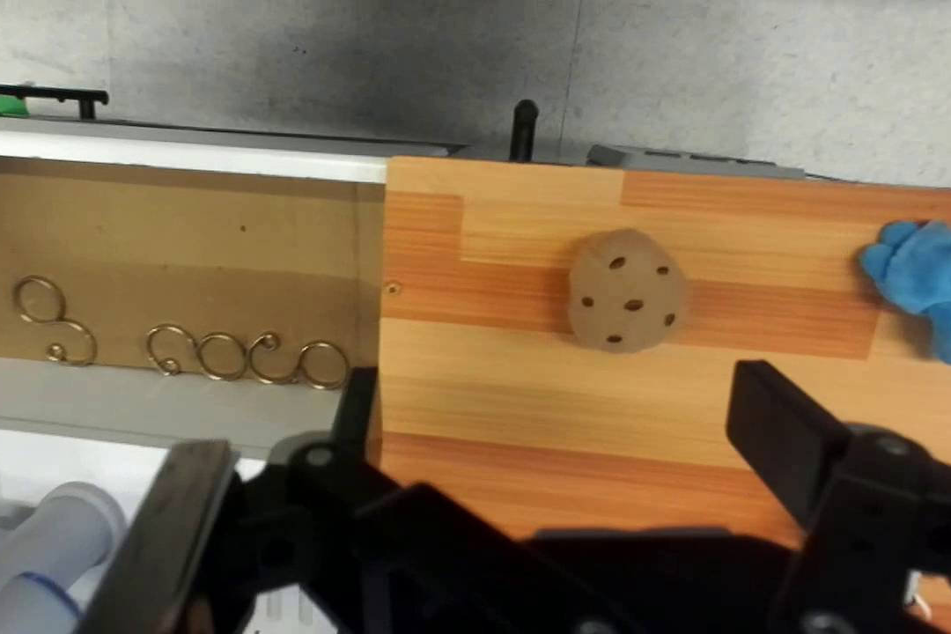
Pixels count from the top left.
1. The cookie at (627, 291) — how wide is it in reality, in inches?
2.0 in
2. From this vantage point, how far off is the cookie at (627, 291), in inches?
11.2 in
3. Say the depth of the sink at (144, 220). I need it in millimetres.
413 mm
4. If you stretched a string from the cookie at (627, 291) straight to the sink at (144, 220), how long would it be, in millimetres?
306 mm
